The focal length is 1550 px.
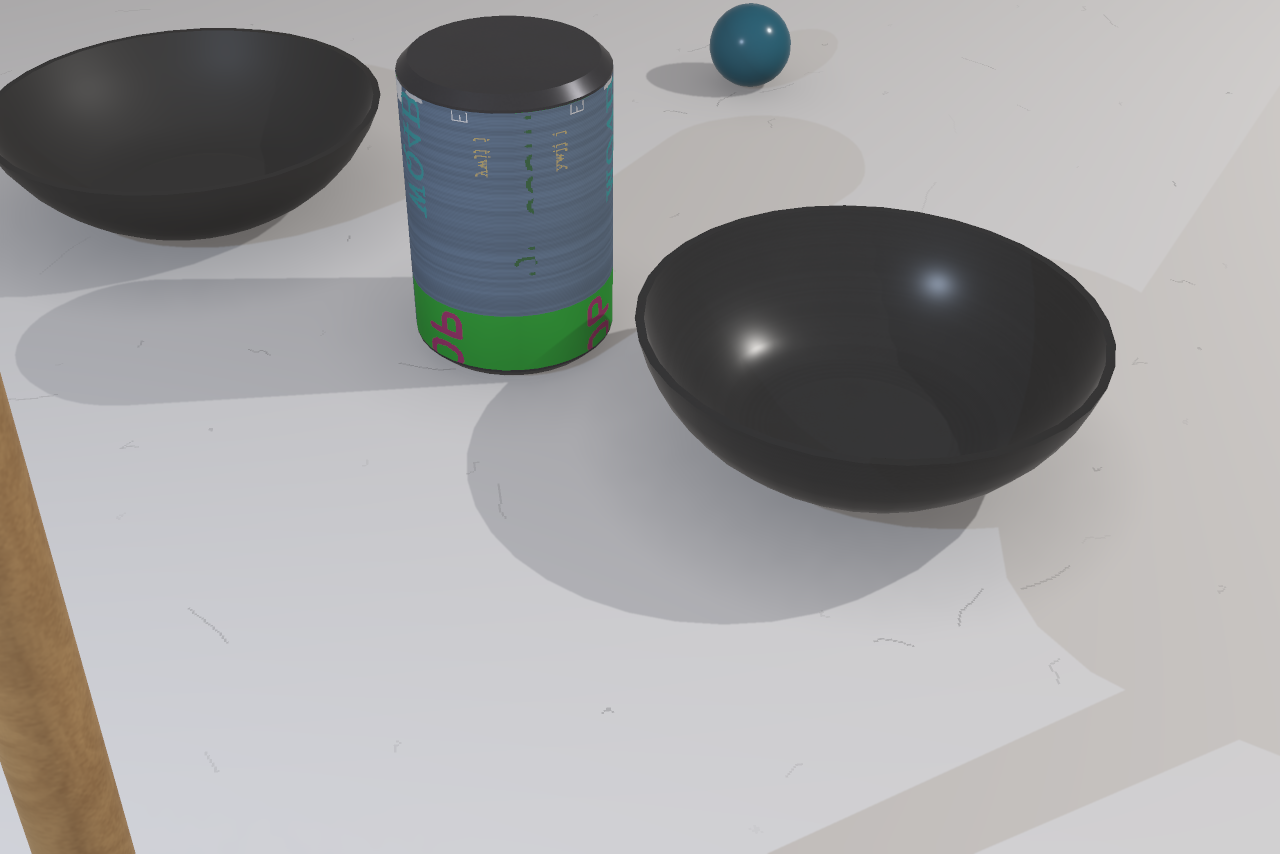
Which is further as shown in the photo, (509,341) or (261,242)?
(261,242)

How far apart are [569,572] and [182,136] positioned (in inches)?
13.32

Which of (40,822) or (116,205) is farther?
(116,205)

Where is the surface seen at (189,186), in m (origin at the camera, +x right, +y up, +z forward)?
(-0.194, 0.104, 0.669)

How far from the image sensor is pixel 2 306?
23.53 inches

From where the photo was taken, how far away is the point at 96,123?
2.252ft

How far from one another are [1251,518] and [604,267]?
0.235 metres

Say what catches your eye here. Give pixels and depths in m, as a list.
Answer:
- bowl (186,129): 0.703 m
- ball (750,45): 0.742 m

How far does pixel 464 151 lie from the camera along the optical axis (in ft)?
1.670

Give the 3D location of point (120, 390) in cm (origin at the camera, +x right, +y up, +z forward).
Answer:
(-18.5, 1.3, 55.4)

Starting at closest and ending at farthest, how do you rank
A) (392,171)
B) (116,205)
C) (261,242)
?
(116,205) → (261,242) → (392,171)

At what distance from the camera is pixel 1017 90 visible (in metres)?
0.770

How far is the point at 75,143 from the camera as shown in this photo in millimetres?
675

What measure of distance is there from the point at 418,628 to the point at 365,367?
14.0cm

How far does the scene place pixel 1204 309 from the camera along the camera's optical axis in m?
0.608

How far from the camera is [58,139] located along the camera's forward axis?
26.34 inches

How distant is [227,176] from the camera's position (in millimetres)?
677
